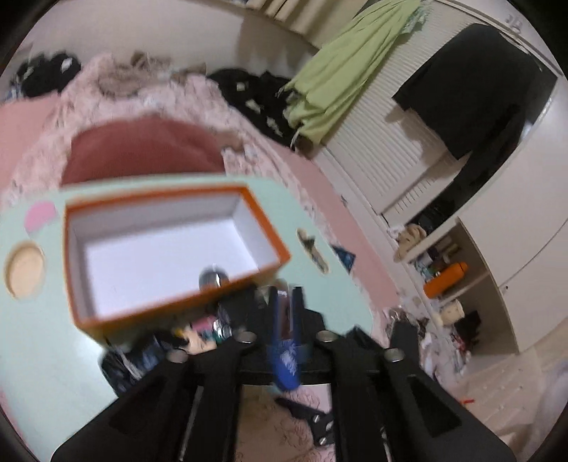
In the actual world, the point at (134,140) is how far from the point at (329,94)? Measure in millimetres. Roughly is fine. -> 909 mm
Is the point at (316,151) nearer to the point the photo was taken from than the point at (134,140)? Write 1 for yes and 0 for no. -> 0
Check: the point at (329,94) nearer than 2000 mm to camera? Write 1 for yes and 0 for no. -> 1
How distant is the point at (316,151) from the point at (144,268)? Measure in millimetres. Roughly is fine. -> 1095 mm
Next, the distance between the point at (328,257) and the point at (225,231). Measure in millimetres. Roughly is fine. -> 200 mm
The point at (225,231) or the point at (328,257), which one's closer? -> the point at (225,231)
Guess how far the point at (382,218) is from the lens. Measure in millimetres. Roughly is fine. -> 921 mm
